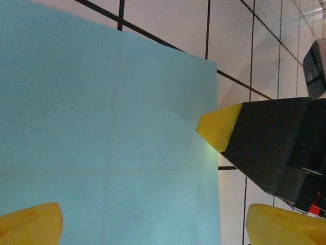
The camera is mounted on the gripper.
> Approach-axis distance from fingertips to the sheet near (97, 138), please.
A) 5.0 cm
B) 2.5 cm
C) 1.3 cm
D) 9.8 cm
A)
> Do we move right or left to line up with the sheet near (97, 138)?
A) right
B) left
B)
